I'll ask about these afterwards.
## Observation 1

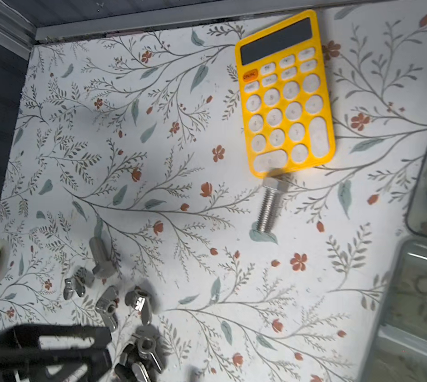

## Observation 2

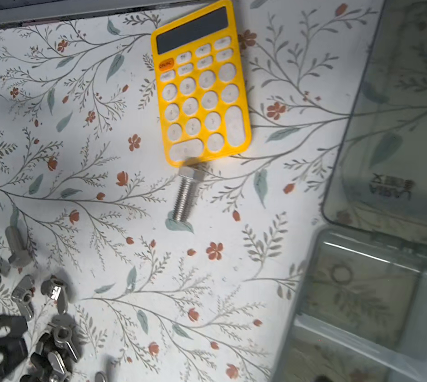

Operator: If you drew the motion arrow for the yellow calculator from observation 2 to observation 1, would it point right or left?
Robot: Right
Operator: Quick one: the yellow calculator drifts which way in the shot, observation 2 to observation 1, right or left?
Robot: Right
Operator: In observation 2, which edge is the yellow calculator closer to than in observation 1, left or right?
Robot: Left
